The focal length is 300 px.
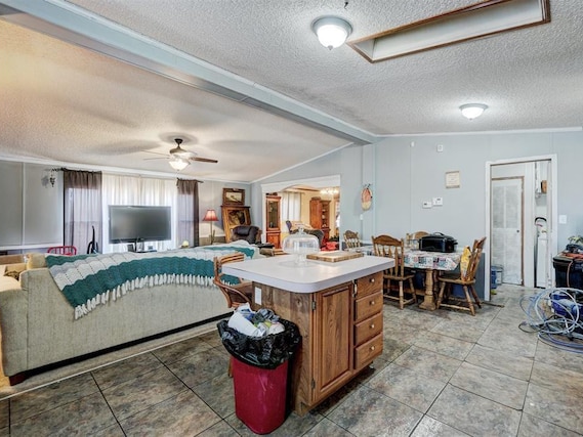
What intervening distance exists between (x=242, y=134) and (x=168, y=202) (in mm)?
3304

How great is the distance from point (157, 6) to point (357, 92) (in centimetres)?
199

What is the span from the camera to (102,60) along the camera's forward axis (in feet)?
8.79

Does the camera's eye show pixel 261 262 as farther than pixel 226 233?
No

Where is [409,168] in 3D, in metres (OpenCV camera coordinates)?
(1.97, -0.84, 4.87)

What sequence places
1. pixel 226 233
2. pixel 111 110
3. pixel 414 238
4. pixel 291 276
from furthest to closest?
1. pixel 226 233
2. pixel 414 238
3. pixel 111 110
4. pixel 291 276

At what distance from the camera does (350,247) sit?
16.8 feet

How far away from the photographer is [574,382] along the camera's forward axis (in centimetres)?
211

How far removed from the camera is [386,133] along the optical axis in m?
4.89

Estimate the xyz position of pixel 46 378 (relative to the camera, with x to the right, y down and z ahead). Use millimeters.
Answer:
(-1847, 1210, 2329)

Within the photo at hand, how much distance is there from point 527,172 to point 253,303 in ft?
16.8

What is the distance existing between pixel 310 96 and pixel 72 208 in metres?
5.23

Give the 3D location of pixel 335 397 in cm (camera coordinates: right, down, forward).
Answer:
(30, 122, 200)

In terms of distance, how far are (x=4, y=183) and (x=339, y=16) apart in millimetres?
6240

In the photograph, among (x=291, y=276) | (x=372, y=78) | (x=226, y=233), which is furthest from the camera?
(x=226, y=233)

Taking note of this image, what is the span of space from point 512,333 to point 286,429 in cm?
268

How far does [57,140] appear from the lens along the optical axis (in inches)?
186

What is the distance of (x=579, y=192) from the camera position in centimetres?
358

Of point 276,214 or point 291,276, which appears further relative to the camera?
point 276,214

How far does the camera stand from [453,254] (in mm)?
3849

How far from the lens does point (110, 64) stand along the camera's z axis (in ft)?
9.03

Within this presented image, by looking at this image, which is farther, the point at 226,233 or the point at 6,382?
the point at 226,233

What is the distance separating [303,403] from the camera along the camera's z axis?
1779 millimetres
